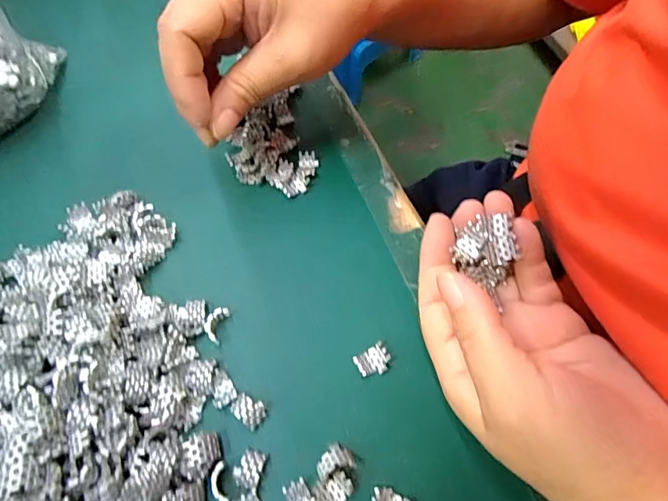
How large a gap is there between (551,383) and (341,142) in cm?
18.8

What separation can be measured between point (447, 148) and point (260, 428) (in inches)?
44.68

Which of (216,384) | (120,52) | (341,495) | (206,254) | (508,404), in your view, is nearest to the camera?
(508,404)

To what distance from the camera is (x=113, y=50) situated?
34.1cm

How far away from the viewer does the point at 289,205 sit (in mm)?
264

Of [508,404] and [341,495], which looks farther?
[341,495]

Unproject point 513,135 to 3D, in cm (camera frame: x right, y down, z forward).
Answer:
(49.2, -31.4, 120.7)

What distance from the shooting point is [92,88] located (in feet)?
1.058

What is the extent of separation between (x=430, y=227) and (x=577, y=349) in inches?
3.22

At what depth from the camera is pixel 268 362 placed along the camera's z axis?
0.722 feet

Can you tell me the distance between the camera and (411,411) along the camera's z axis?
207mm

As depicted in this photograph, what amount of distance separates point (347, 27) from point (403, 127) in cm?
102.3

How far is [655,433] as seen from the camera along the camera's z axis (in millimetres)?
152

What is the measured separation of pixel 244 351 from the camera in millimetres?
222

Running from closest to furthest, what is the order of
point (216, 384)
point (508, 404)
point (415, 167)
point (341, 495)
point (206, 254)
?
1. point (508, 404)
2. point (341, 495)
3. point (216, 384)
4. point (206, 254)
5. point (415, 167)

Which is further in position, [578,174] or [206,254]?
[206,254]

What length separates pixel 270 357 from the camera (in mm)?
221

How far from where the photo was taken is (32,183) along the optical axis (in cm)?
28.4

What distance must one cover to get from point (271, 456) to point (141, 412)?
0.061 meters

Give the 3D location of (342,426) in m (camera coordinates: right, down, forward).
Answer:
(0.004, 0.082, 0.204)

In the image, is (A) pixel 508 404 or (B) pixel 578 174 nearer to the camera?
(A) pixel 508 404

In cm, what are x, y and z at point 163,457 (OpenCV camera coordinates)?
(-7.1, 8.6, 18.4)

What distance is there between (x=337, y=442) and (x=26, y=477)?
0.122 meters
